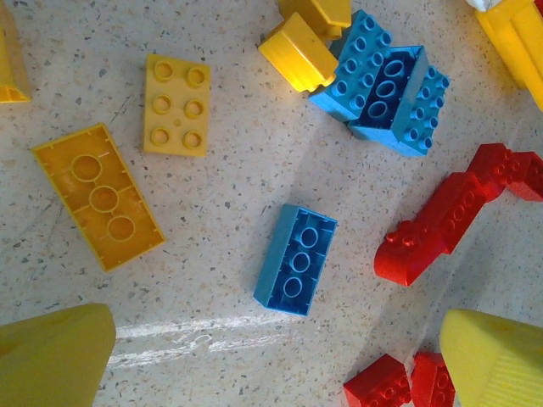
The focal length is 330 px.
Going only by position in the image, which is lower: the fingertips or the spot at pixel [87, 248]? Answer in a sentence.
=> In the image, the fingertips appear lower than the spot at pixel [87, 248].
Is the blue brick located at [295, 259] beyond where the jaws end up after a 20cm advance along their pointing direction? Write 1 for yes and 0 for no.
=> 0
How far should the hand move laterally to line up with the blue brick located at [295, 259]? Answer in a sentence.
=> Lining my fingers up with the blue brick located at [295, 259] takes a sideways move of 1.2cm to the right.
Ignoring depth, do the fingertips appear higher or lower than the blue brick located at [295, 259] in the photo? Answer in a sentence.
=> In the photo, the fingertips appear lower than the blue brick located at [295, 259].
